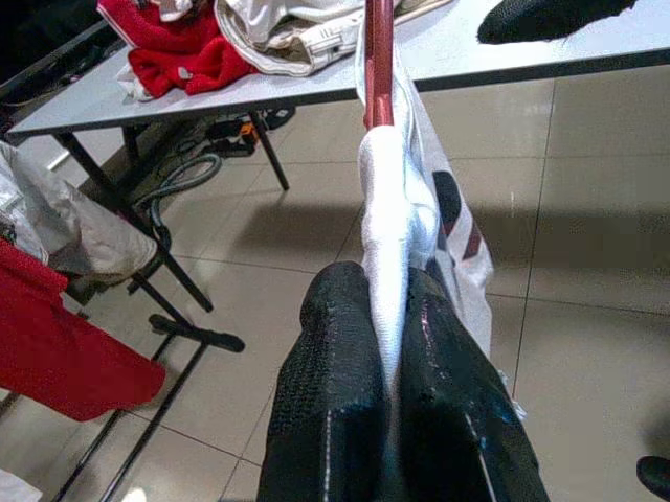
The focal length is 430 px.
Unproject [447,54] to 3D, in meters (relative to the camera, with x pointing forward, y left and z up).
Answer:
(0.489, -0.127, 0.229)

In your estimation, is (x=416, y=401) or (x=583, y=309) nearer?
(x=416, y=401)

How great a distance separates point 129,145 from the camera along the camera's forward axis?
1000 millimetres

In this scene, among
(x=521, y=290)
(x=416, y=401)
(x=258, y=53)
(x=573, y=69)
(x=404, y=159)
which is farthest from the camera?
(x=521, y=290)

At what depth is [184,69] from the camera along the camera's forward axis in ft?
2.146

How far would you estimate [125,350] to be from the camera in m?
0.957

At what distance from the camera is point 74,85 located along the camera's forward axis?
93.3 cm

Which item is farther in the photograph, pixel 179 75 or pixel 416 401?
pixel 179 75

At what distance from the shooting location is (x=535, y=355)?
0.936m

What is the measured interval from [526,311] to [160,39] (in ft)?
3.094

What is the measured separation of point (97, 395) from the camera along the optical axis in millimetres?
950

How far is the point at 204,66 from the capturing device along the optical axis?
0.644m

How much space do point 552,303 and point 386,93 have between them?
40.89 inches

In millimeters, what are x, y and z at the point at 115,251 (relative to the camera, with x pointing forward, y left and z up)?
(927, 490, 0)

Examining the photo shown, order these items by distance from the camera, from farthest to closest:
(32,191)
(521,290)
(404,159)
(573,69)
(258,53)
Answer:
(521,290)
(32,191)
(258,53)
(573,69)
(404,159)

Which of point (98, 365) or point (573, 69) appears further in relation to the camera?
point (98, 365)

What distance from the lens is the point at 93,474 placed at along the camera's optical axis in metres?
1.061

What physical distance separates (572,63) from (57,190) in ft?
2.866

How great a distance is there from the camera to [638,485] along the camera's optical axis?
73.8cm

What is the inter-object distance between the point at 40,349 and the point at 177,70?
589 millimetres

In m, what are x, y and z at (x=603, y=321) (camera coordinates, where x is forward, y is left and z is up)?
(0.940, -0.592, -0.157)

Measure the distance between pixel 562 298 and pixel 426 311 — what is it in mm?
1075

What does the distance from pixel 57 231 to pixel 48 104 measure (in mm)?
283
